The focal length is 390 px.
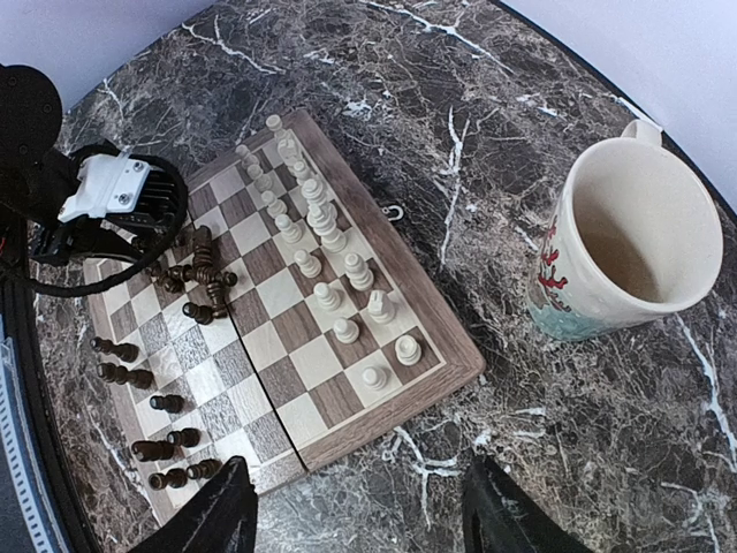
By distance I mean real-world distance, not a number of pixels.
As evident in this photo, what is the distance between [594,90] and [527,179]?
0.152 meters

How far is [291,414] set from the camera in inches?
10.45

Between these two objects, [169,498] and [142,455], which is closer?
[142,455]

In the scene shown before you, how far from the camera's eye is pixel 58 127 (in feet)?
0.522

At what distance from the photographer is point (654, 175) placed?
0.553ft

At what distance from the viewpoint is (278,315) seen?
292 millimetres

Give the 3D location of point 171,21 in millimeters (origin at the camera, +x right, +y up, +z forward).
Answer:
(-313, 429, 516)

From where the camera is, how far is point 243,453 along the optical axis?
0.262 meters

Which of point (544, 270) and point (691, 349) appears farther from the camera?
point (691, 349)

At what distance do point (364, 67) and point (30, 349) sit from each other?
1.715 ft

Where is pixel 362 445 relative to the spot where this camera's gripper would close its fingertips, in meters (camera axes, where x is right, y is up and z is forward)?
(0.003, -0.062, 0.157)

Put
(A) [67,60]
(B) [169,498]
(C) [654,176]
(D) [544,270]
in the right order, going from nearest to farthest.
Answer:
(C) [654,176] → (D) [544,270] → (B) [169,498] → (A) [67,60]

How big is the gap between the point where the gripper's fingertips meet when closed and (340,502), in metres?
0.206

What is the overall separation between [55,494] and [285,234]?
1.274 ft

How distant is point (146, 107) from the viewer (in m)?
0.454

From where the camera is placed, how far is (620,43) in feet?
1.004

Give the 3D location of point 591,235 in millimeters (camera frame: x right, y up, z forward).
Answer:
(156, 28, 232)

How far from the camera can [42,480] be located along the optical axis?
0.305 meters

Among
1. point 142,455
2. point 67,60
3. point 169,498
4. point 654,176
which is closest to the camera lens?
point 654,176

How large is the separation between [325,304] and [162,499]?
212mm

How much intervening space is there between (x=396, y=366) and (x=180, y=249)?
0.215 metres

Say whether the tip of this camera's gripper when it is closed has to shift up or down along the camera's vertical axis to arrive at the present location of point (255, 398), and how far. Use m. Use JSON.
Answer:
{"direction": "down", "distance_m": 0.037}

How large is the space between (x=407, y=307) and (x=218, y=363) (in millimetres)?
150

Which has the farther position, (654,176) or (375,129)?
(375,129)

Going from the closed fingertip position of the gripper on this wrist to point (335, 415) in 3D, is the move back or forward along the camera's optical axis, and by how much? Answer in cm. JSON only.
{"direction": "forward", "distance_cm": 16.6}

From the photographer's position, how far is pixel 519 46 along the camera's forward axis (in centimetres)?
37.0

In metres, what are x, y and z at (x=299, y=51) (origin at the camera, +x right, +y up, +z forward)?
(-0.071, 0.276, 0.426)
